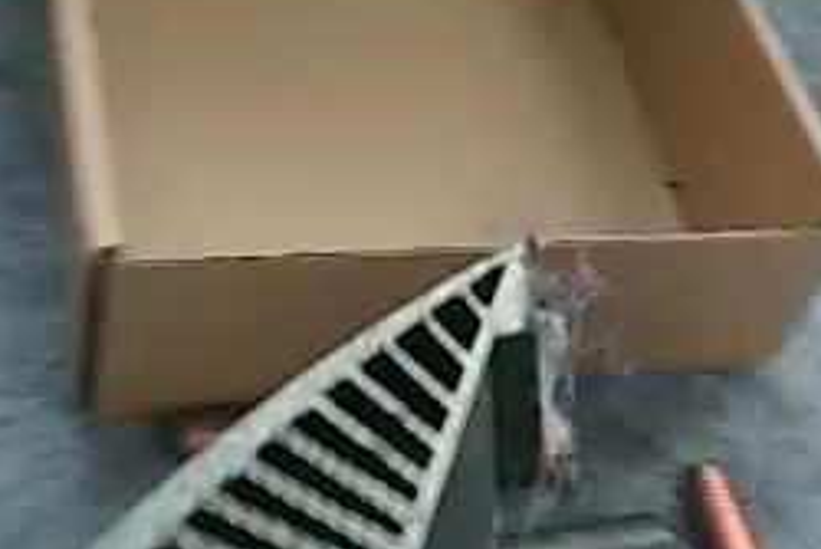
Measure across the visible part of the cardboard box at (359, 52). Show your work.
Real size ≈ 15.4 cm
Edge pixels: (62, 75), (762, 21)
Size in the image = √((762 - 62)² + (75 - 21)²) = 702 px
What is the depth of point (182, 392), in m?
0.277
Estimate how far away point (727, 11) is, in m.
0.351
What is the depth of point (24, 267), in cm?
29.7
